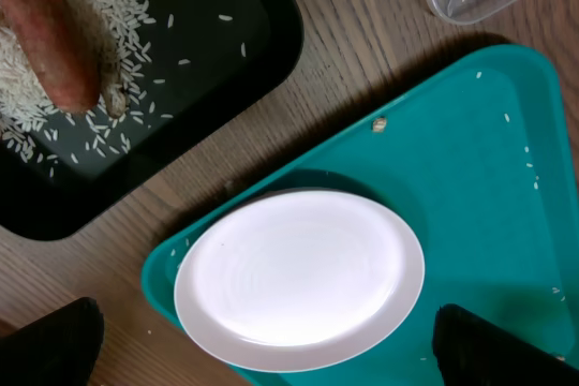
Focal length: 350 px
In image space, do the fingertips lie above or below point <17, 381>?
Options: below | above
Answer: above
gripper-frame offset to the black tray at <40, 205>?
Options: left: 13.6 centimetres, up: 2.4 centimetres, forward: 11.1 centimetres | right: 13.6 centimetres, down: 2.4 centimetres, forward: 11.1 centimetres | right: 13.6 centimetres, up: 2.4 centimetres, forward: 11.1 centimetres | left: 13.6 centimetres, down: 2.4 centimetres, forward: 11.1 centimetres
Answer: left: 13.6 centimetres, down: 2.4 centimetres, forward: 11.1 centimetres
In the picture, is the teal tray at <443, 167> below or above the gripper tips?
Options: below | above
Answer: above
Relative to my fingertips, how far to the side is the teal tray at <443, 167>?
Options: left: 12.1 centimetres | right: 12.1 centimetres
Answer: right: 12.1 centimetres
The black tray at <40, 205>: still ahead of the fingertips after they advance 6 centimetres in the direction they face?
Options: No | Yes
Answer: Yes
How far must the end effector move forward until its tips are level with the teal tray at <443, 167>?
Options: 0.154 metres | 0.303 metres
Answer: 0.154 metres
